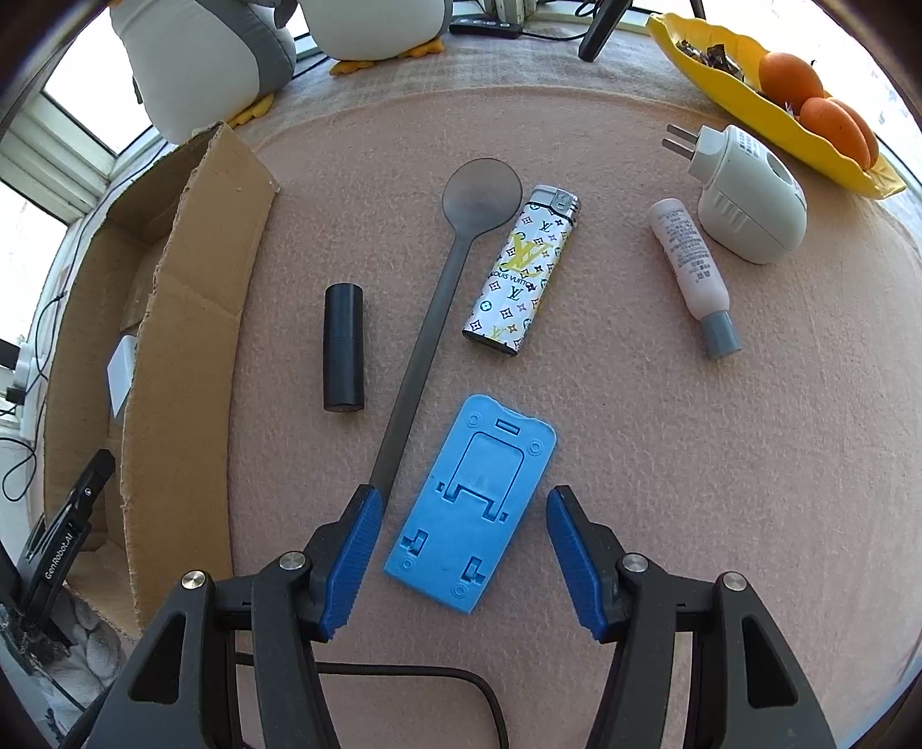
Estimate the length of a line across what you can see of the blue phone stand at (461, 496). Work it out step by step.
True size ≈ 3.7 cm
Opposite edges: (426, 479), (518, 525)
Size in the image = sqrt((518 - 426)^2 + (525 - 479)^2) = 103 px
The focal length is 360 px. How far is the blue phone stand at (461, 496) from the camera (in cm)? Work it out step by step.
Depth = focal length * true size / size in the image = 360 * 3.7 / 103 = 12.9 cm
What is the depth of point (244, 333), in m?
0.156
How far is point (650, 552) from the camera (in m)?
0.114
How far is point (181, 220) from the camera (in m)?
0.100
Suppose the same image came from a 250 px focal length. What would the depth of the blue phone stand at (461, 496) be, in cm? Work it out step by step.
Depth = focal length * true size / size in the image = 250 * 3.7 / 103 = 9.0 cm
